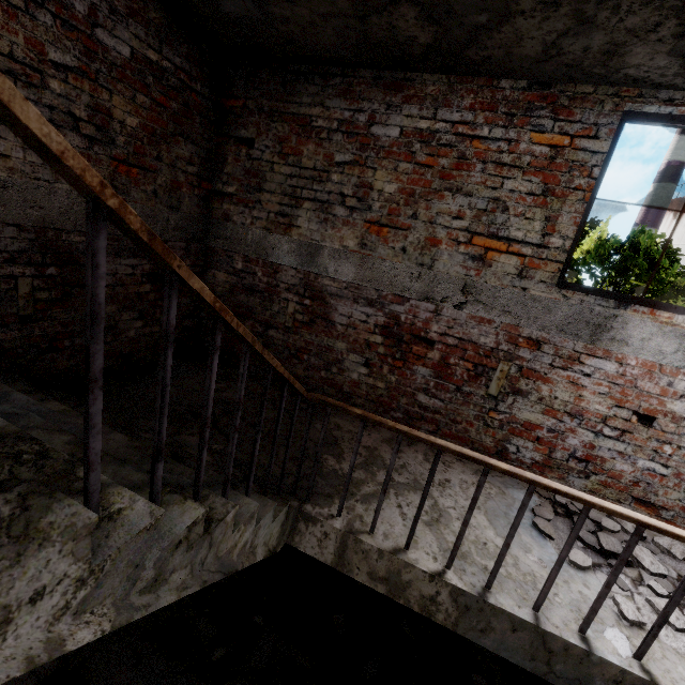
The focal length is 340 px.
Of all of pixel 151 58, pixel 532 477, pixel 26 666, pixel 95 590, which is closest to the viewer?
pixel 26 666

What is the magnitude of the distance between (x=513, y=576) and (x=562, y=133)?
3277 millimetres

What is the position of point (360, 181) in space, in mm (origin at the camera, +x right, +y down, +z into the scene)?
(173, -1574, 3346)

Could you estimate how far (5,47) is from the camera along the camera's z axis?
210cm

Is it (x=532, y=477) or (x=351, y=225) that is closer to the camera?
(x=532, y=477)

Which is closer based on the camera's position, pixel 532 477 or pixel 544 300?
pixel 532 477

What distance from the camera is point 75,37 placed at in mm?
2400

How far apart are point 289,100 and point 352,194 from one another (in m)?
1.15

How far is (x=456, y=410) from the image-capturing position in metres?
3.44

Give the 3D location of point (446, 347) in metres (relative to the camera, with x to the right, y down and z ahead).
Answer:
(1.02, 0.05, 3.36)

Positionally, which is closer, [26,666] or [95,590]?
[26,666]

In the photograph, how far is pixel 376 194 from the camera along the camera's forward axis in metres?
3.32

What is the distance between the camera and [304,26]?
2701 millimetres

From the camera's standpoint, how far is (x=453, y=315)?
328 cm

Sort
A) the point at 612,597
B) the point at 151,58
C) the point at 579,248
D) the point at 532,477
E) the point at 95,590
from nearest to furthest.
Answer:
the point at 95,590, the point at 532,477, the point at 612,597, the point at 151,58, the point at 579,248

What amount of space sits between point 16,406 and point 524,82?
3.95m

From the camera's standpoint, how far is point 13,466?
0.85 meters

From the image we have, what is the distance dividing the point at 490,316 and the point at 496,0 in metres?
2.16

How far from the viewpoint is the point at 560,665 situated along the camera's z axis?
6.25 ft

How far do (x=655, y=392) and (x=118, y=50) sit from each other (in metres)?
5.11

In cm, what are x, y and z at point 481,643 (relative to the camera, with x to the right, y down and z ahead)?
(83, 180, 205)

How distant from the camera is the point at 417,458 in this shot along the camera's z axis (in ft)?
10.7

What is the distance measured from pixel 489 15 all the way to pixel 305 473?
3.36 metres
